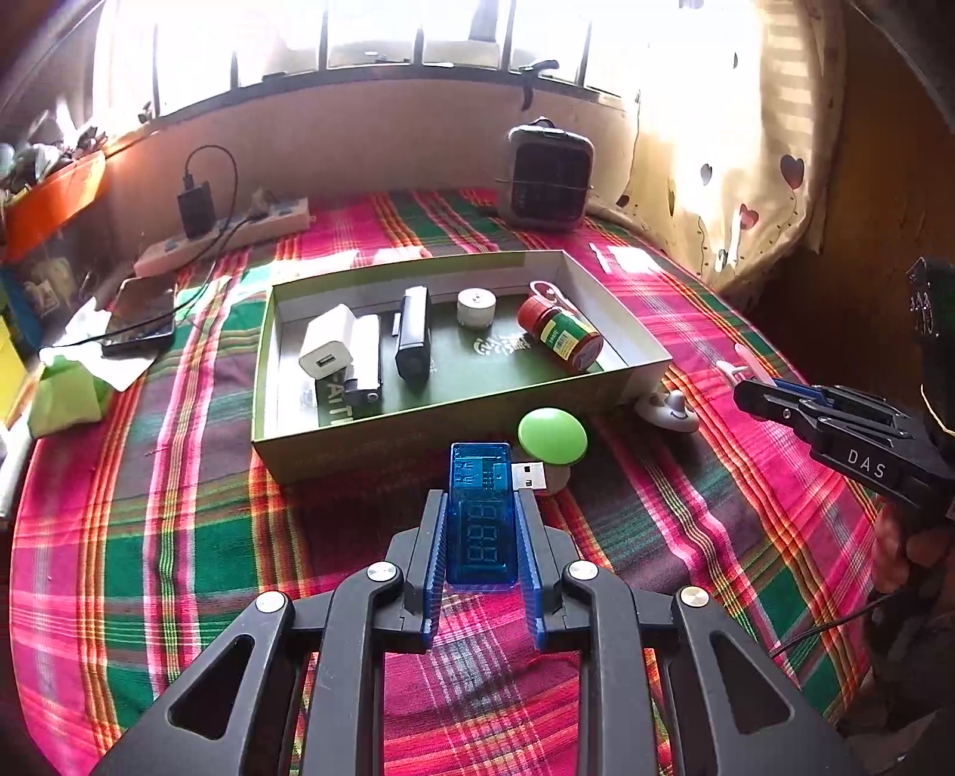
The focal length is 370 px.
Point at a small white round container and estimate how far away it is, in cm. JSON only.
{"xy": [476, 306], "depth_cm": 24.9}
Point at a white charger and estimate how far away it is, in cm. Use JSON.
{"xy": [327, 350], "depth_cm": 20.1}
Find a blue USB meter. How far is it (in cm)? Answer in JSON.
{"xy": [480, 513], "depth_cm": 11.2}
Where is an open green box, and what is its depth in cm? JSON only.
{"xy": [417, 430], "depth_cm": 17.0}
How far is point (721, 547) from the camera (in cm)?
15.9
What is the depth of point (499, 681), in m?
0.117
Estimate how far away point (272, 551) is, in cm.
14.3
